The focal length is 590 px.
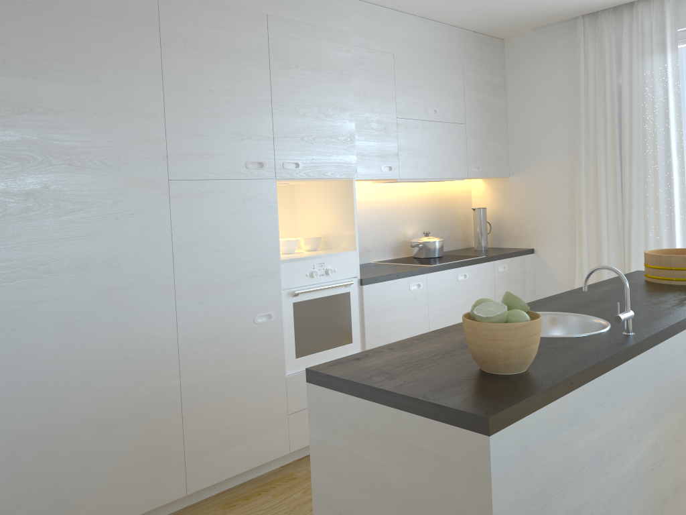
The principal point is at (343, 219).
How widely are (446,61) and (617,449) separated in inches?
131

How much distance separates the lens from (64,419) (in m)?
2.37

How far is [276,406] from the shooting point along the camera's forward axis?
308 centimetres

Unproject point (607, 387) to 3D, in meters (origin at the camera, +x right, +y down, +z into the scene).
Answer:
(0.73, 0.46, 1.63)

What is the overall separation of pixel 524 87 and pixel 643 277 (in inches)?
90.8

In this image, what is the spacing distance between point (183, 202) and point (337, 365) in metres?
1.37

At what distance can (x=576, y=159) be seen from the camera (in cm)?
452

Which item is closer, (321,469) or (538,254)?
(321,469)

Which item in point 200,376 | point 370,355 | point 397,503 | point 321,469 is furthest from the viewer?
point 200,376

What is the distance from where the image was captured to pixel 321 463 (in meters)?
1.65

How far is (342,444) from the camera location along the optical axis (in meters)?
1.58

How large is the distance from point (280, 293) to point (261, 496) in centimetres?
99

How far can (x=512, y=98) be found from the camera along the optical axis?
495 cm

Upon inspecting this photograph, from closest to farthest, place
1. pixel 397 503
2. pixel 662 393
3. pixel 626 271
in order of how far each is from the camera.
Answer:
1. pixel 397 503
2. pixel 662 393
3. pixel 626 271

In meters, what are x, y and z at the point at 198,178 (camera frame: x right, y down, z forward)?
(-0.68, -0.20, 2.79)

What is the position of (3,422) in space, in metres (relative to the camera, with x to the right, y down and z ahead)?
(-1.27, 0.76, 2.22)

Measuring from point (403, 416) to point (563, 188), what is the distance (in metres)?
3.70

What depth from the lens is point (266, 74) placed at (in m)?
3.07

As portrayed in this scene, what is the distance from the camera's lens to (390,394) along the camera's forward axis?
1.44 meters

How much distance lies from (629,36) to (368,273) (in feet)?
8.26

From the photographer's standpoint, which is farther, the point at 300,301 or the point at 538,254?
the point at 538,254

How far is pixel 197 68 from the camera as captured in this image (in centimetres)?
279

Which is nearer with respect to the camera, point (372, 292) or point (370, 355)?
point (370, 355)
